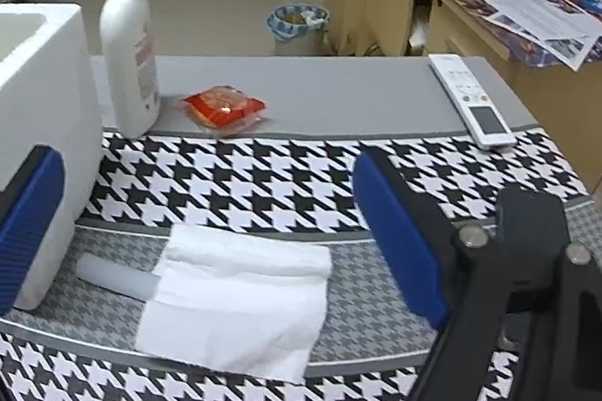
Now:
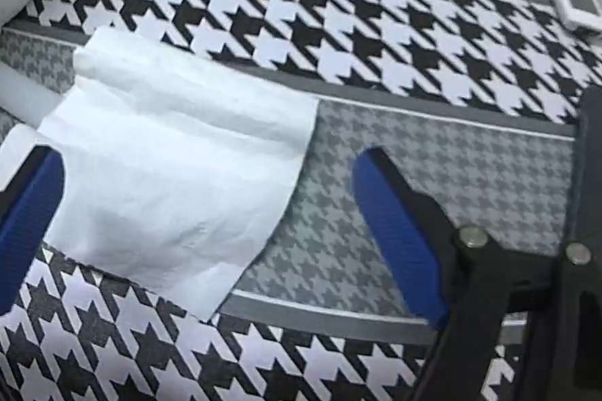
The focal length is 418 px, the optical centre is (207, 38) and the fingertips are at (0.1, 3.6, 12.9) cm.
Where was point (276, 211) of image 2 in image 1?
[321, 315]
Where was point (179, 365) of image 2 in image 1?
out of view
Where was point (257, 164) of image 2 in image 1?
[302, 292]
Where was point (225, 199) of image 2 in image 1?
[292, 316]
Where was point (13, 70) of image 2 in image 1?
[102, 259]
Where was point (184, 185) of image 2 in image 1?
[267, 313]
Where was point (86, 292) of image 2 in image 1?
[218, 390]
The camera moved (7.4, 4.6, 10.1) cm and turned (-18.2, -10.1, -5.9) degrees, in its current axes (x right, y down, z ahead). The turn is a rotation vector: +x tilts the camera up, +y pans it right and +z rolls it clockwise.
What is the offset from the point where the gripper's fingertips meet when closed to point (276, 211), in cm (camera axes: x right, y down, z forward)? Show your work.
Same point in image 1: (321, 315)
Lens distortion: too large to triangulate
Depth by eye ≈ 14.9 cm
Right of the camera ≈ 2.6 cm
Down from the camera ≈ 6.6 cm
From the fingertips = (right, down, depth) − fingertips = (2.6, 6.6, 14.9) − (0.1, 3.6, 12.9) = (2.5, 3.0, 2.0) cm
Between the fingers? no
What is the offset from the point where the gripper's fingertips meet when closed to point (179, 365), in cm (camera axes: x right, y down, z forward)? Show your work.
Same point in image 1: out of view, so can't triangulate
Depth by eye ≈ 11.6 cm
Right of the camera ≈ -1.0 cm
Down from the camera ≈ 11.8 cm
From the fingertips = (right, down, depth) − fingertips = (-1.0, 11.8, 11.6) − (0.1, 3.6, 12.9) = (-1.1, 8.2, -1.3) cm
Between the fingers? no
